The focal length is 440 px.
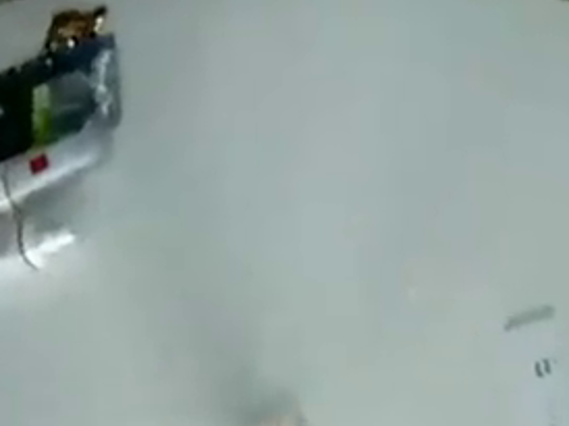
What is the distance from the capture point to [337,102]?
1.196 feet

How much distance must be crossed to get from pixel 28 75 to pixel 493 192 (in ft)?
1.403

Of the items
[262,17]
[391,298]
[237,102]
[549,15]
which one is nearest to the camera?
[391,298]

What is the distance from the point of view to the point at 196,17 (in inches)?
15.44

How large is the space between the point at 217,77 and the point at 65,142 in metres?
0.138

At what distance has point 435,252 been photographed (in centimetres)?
31.7

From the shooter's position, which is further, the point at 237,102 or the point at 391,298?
the point at 237,102

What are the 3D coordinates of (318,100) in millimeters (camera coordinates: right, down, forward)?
(28, -95, 363)

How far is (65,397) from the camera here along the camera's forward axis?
0.795 ft

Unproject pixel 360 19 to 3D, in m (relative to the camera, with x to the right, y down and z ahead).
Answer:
(0.074, -0.201, 0.419)

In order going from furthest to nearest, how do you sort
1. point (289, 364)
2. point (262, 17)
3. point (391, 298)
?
point (262, 17) > point (391, 298) > point (289, 364)

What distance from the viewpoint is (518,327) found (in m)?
0.300

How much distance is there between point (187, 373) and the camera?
10.26 inches

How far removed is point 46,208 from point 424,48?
1.230 ft

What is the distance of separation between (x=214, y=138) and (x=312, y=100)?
0.291 feet

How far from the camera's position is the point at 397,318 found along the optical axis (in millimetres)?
292

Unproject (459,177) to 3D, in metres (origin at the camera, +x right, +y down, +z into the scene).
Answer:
(0.146, -0.032, 0.350)

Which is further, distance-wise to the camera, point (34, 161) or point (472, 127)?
point (472, 127)

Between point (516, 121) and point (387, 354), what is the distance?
0.273m

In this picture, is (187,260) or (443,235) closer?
(187,260)

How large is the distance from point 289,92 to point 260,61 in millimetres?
43

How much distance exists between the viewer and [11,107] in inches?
12.85

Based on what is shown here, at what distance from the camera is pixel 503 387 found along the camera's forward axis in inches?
10.97
